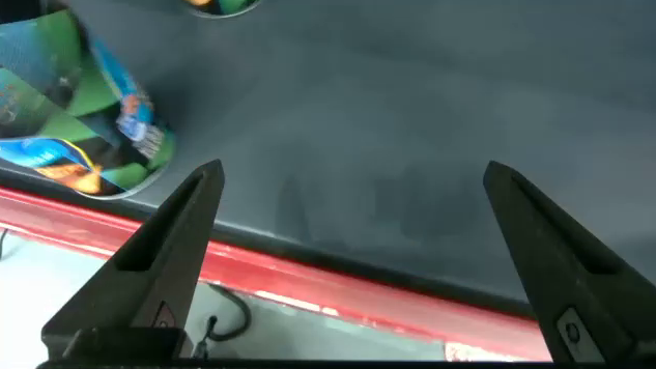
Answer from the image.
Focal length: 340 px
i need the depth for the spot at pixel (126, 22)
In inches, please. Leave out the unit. 9.0
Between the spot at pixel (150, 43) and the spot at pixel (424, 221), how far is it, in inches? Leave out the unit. 8.3
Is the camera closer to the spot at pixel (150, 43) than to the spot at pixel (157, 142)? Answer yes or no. no
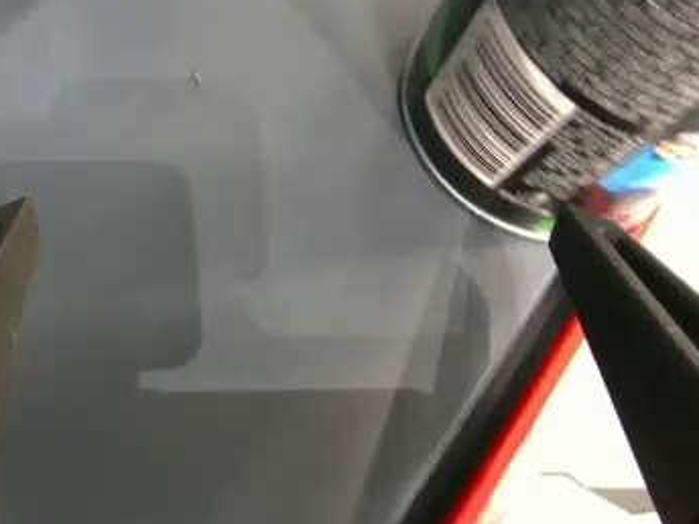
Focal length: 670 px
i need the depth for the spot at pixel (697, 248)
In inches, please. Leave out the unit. 7.1
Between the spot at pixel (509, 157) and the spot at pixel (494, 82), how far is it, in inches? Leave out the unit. 0.6
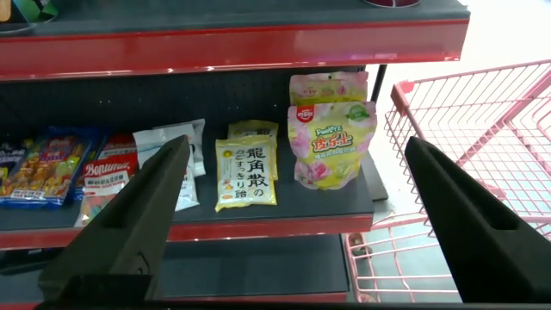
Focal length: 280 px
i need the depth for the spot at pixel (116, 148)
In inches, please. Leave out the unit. 28.1
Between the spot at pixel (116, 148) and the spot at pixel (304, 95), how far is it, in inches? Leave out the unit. 19.3
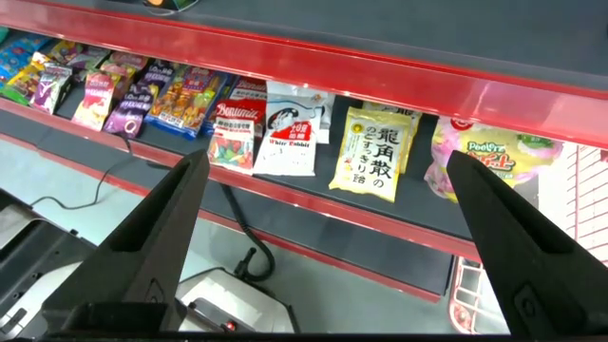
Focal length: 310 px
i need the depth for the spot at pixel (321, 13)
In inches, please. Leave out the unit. 10.3
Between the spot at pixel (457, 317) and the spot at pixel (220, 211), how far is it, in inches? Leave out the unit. 32.8
